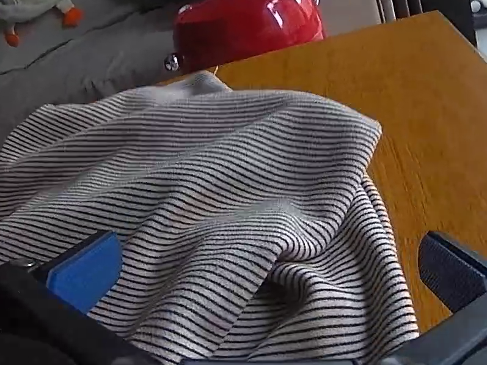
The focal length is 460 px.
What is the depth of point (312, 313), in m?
0.164
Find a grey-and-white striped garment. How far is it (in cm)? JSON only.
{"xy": [244, 210], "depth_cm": 23.6}
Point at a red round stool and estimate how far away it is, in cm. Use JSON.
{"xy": [275, 14], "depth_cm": 68.2}
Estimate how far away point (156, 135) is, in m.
0.319
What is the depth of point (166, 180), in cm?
25.5
